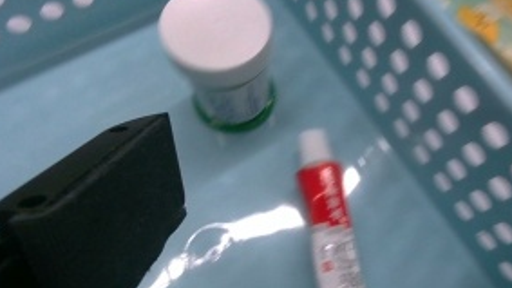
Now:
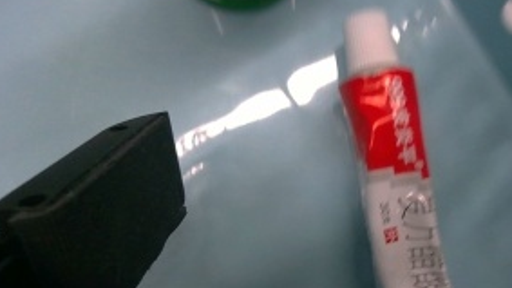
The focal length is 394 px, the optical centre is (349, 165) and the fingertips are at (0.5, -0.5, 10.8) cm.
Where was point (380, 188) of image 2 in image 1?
[319, 236]
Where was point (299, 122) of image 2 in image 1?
[271, 202]
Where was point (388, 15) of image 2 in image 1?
[326, 133]
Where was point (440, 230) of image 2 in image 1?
[361, 265]
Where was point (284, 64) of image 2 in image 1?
[262, 165]
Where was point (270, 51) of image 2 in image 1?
[252, 157]
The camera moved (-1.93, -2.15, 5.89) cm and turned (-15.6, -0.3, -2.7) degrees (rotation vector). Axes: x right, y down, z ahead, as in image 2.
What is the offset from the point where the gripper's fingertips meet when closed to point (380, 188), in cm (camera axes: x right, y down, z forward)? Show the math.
Match in image 1: (319, 236)
Lens distortion: small
Without the rotation = (319, 236) rotated by (15.6, 0.3, 2.7) degrees = (321, 126)
Shift in y = 126 - 188 = -62 px
Pixels from centre = 126 - 165 = -39 px
Depth = (focal length * move down - pixels from centre * move ahead) / shift = (394 * (-2.15) - (-39) * 5.89) / (-62) = (-847.1 - (-229.71)) / (-62) = -617.39 / (-62) = 10.0 cm
Right of the camera = (x - centre x) * depth / focal length = (380 - 349) * 10.0 / 394 = 0.8 cm
Down from the camera = (y - centre y) * depth / focal length = (188 - 165) * 10.0 / 394 = 0.6 cm
From the fingertips = (right, down, depth) - fingertips = (0.8, 0.6, 10.0) - (0.5, -0.5, 10.8) = (0.3, 1.1, -0.8) cm
Between the fingers? yes
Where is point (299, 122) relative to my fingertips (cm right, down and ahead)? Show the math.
Match in image 1: (271, 202)
Lens distortion: small
Without the rotation = (271, 202) rotated by (15.6, 0.3, 2.7) degrees = (273, 90)
Shift in y = 90 - 122 = -32 px
Pixels from centre = 90 - 165 = -75 px
Depth = (focal length * move down - pixels from centre * move ahead) / shift = (394 * (-2.15) - (-75) * 5.89) / (-32) = (-847.1 - (-441.75)) / (-32) = -405.35 / (-32) = 12.7 cm
Right of the camera = (x - centre x) * depth / focal length = (299 - 349) * 12.7 / 394 = -1.6 cm
Down from the camera = (y - centre y) * depth / focal length = (122 - 165) * 12.7 / 394 = -1.4 cm
From the fingertips = (right, down, depth) - fingertips = (-1.6, -1.4, 12.7) - (0.5, -0.5, 10.8) = (-2.1, -0.9, 1.9) cm
Between the fingers? no
